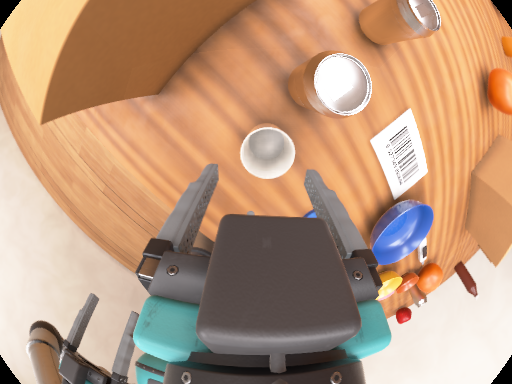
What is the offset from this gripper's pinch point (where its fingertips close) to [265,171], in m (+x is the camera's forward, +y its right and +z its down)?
(0.076, 0.007, -0.011)

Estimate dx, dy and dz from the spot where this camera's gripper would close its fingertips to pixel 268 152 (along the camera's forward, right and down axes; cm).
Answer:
(10.0, 1.3, -4.2)

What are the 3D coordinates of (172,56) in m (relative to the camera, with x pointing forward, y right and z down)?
(0.163, -0.101, -0.164)

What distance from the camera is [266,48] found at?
0.196 meters

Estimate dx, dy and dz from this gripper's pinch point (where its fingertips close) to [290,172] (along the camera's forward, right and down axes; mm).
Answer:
(126, 51, -15)

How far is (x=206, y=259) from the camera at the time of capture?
6.1cm

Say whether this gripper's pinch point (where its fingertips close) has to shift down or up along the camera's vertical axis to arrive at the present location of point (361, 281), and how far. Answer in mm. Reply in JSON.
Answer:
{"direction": "down", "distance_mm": 49}

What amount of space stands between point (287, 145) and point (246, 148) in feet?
0.184

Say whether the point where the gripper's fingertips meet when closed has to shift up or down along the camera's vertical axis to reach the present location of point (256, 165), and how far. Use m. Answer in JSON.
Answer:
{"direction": "up", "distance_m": 0.020}

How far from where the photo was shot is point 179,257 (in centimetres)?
6.1

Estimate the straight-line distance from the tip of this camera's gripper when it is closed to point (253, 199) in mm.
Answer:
158

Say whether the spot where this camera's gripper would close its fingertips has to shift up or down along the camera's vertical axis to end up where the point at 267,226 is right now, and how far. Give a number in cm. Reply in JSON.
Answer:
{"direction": "down", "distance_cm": 2.5}

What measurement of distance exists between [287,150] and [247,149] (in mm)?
55

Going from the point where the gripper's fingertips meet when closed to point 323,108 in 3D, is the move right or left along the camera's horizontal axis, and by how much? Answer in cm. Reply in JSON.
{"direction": "right", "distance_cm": 5.2}

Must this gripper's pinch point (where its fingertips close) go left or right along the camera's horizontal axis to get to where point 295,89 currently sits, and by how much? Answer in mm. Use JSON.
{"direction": "right", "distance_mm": 37}

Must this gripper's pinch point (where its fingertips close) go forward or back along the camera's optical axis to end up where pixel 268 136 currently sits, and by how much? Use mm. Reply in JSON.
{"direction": "forward", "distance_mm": 87}

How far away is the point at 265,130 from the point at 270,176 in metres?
0.070

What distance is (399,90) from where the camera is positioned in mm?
206

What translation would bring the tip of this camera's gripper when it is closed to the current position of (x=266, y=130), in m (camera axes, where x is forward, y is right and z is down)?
(0.083, 0.009, -0.071)

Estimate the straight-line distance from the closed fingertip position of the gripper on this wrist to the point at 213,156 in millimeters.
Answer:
142
